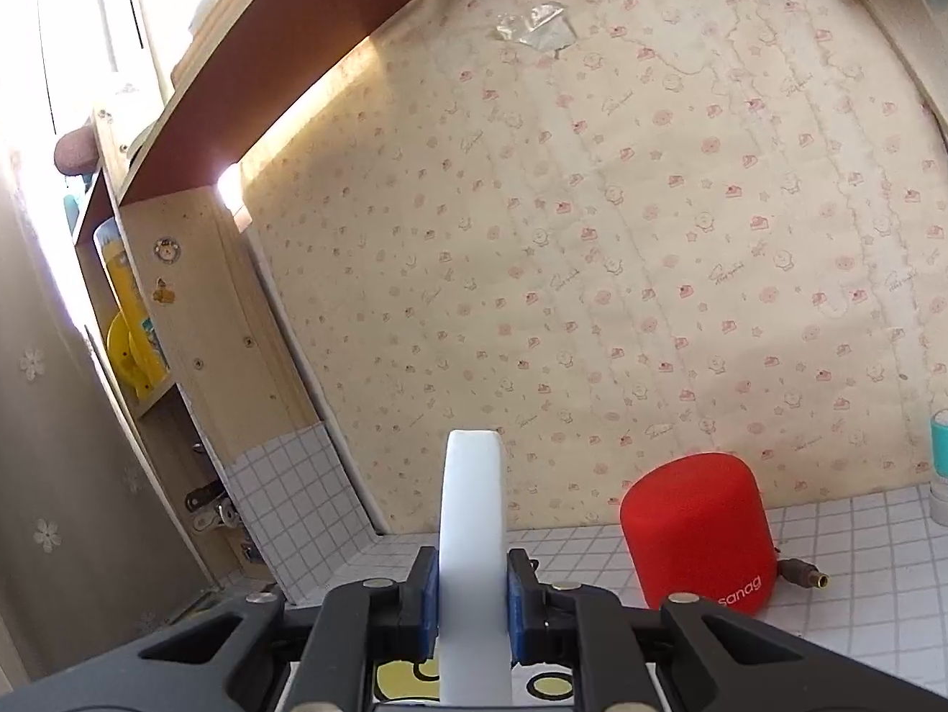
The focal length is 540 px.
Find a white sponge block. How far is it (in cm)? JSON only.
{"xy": [472, 526], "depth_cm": 11.4}
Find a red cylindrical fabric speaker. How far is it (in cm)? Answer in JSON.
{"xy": [696, 529], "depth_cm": 23.8}
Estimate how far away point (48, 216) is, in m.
0.512
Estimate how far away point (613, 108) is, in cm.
27.7
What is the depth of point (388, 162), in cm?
39.1
